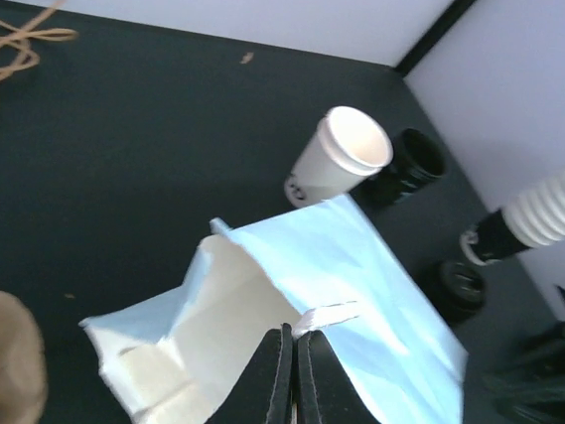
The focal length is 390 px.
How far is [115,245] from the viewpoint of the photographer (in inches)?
14.93

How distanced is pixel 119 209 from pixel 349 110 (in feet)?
0.92

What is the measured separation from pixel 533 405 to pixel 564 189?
326mm

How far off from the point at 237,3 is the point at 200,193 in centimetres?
34.5

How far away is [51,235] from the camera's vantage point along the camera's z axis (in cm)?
35.6

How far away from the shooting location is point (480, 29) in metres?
0.79

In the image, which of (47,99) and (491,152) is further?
(491,152)

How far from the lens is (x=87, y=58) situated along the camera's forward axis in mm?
482

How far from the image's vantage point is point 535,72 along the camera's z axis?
0.71 m

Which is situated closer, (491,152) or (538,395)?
(538,395)

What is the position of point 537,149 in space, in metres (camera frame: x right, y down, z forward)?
(0.486, -0.119, 0.724)

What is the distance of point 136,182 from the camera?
1.395 ft

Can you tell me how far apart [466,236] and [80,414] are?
0.60 meters

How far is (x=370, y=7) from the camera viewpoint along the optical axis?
730mm

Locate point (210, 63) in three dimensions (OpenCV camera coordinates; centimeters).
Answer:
(-10.9, -22.4, 58.7)

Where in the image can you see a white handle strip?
[330,317]

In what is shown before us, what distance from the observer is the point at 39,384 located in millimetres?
249

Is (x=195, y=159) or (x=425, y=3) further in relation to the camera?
(x=425, y=3)
